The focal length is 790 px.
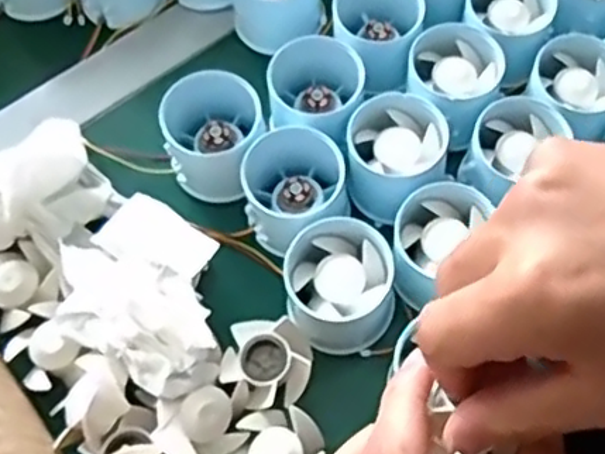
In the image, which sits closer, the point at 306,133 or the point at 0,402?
the point at 0,402

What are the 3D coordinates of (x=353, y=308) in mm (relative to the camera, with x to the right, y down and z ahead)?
(25, 38, 379)

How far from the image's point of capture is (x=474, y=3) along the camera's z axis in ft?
1.466

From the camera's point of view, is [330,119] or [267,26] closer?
[330,119]

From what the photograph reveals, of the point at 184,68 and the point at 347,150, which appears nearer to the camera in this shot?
the point at 347,150

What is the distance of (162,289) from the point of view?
391 millimetres

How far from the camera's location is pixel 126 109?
47.9cm

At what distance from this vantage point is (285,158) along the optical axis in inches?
17.08

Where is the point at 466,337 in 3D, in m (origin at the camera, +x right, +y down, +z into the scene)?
(0.046, 0.031, 0.222)

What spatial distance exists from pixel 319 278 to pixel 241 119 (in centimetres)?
11.5

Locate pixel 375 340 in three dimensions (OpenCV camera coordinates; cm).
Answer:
(3.8, 5.7, 40.8)

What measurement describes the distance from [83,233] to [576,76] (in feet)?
0.917

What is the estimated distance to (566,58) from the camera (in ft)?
1.411

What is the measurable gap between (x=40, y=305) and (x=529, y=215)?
0.923 ft

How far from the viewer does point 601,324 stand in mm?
200

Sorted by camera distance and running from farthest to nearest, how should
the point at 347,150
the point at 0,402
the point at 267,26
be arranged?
the point at 267,26 > the point at 347,150 > the point at 0,402

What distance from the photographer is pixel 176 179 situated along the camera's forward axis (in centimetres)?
44.8

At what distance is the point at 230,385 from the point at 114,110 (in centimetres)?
18.5

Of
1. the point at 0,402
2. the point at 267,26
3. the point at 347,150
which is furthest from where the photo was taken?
the point at 267,26

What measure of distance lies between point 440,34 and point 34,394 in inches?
10.95

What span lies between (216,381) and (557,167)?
22.7cm

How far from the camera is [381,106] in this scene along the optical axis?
41.5 cm

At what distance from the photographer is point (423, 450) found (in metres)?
0.257
